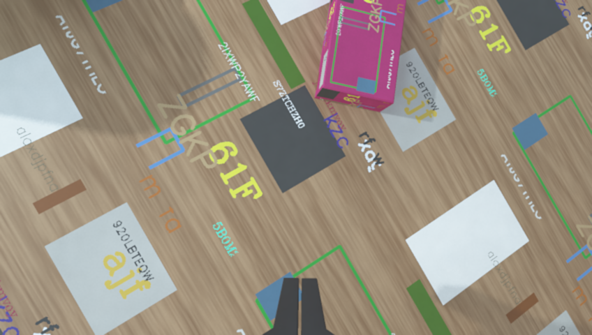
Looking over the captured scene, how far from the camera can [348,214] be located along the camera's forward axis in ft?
0.65

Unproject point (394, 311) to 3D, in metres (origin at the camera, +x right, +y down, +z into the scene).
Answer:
(0.060, 0.087, 0.196)

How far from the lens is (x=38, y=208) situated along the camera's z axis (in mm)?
169

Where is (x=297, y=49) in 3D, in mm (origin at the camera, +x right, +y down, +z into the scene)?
(1, -74, 202)

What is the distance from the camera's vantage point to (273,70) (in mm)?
198

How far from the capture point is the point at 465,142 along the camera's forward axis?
0.22m

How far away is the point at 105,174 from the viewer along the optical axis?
0.18 m

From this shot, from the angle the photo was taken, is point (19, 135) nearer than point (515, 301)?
Yes

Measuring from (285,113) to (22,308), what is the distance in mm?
171

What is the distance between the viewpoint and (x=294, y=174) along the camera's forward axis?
7.64 inches

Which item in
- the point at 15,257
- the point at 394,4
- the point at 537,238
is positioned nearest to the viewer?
the point at 15,257

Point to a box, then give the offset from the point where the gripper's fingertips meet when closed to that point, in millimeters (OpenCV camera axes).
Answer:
(361, 53), offset (36, -114, 56)

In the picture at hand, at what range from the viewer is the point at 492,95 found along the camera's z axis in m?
0.22

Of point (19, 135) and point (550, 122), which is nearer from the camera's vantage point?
point (19, 135)

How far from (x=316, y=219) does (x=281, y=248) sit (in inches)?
1.05

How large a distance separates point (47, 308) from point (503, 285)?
26.5 centimetres

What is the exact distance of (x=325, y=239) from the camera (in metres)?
0.19

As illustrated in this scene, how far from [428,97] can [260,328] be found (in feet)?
0.58
